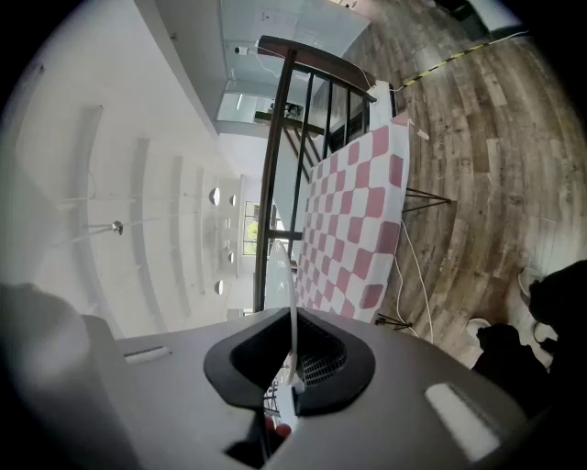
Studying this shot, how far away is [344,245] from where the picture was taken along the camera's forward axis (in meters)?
0.462

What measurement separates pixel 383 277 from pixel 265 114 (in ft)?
8.783

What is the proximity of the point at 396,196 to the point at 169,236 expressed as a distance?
4.608m

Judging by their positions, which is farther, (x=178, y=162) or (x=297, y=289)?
(x=178, y=162)

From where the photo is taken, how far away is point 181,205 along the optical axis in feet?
11.101

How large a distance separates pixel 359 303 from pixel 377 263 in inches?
5.13

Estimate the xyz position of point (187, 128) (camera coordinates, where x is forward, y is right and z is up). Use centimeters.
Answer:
(179.1, -197.1, 198.8)

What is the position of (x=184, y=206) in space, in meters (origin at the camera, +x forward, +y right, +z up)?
(3.564, -3.361, 0.933)

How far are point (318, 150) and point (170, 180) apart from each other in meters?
3.703

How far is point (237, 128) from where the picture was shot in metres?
2.608

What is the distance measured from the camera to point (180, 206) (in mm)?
3357

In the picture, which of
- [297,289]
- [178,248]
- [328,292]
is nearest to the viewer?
[328,292]

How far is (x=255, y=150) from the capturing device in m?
3.274

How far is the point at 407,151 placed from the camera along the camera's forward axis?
0.880ft

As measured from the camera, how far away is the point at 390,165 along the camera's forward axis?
28.2cm

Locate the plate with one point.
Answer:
[282,275]

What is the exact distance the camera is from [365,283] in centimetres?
35.1

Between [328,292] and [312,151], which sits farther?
[312,151]
